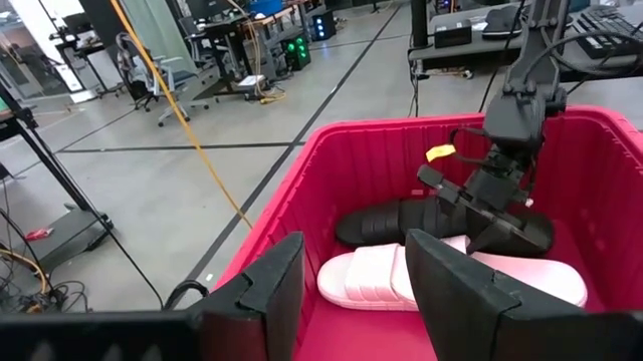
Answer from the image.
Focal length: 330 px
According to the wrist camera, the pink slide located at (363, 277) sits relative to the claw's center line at 240 mm down.
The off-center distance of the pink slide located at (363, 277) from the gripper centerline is 47 mm right.
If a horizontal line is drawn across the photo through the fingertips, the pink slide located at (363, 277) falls below it.
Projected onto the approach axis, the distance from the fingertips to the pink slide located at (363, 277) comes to 310 mm.
